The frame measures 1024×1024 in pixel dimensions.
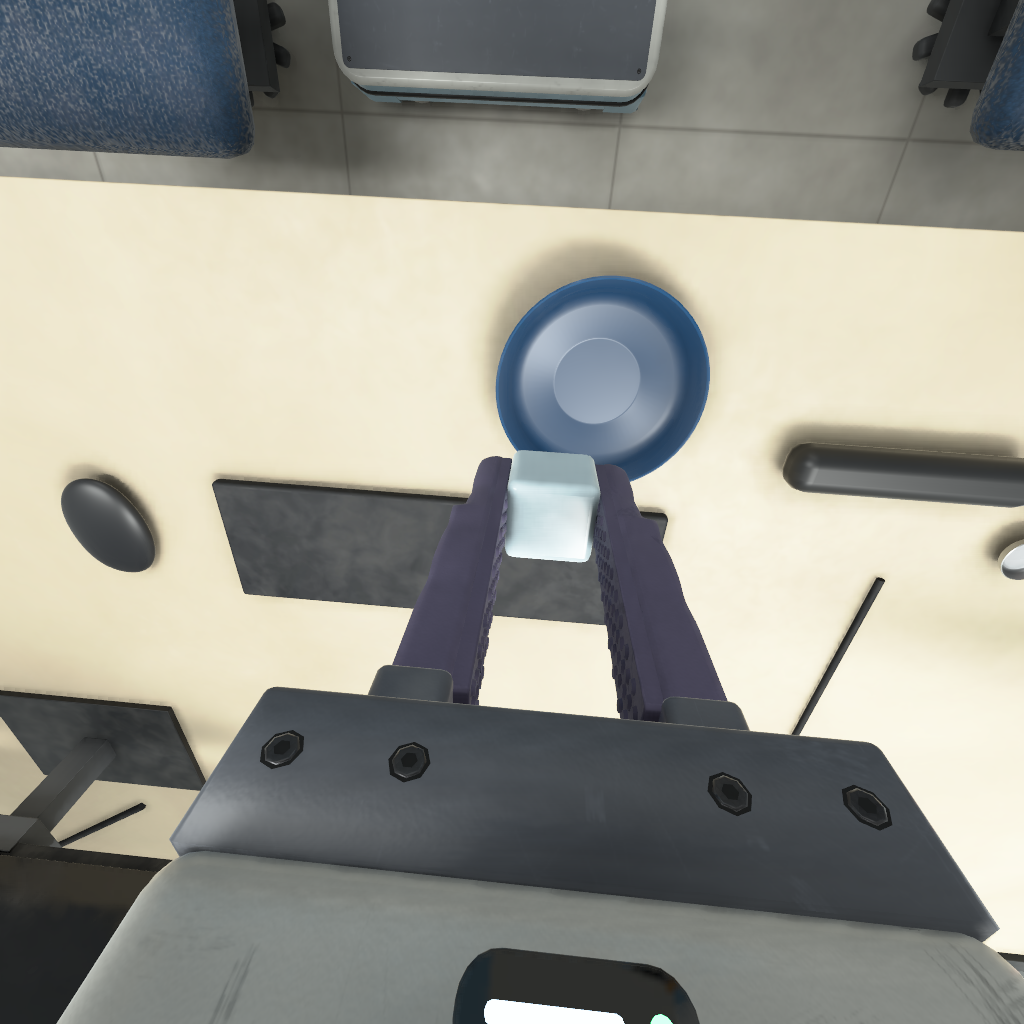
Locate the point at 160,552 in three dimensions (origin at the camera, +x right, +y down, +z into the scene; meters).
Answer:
(-0.526, 0.061, 0.698)

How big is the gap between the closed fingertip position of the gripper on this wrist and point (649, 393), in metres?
0.401

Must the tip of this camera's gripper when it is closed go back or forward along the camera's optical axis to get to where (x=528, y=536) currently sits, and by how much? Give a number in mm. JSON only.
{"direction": "back", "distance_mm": 21}

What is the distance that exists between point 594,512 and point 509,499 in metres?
0.026

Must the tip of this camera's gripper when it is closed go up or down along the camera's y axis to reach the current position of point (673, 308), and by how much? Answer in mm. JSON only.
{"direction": "up", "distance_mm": 186}

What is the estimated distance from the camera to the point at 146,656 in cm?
81.5

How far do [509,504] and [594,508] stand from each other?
0.084 ft

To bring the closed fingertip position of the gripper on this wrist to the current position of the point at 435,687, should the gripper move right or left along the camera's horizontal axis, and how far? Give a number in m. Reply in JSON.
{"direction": "left", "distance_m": 0.026}

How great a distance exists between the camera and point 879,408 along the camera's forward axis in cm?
52.4

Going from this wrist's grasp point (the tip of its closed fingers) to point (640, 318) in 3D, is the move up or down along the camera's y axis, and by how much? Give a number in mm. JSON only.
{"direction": "up", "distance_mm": 189}

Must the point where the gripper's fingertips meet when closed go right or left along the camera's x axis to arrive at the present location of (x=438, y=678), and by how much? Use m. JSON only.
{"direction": "left", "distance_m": 0.026}

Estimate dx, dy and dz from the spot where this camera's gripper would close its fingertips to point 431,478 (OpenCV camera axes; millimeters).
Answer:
(-119, -33, 439)

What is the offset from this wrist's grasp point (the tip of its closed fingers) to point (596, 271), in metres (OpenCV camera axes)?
(0.072, -0.235, 0.310)

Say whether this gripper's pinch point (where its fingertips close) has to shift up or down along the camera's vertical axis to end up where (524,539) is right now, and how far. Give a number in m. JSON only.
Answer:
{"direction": "down", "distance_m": 0.019}

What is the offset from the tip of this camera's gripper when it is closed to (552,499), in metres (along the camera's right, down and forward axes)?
(-0.002, 0.007, -0.028)

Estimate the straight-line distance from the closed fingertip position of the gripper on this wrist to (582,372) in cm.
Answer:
38.7

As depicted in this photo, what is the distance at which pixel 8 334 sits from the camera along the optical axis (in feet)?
1.811

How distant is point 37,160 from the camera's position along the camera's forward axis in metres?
1.098

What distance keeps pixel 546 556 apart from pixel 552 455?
0.034m

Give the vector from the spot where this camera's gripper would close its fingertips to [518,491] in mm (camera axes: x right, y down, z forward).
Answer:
(-12, 5, -29)
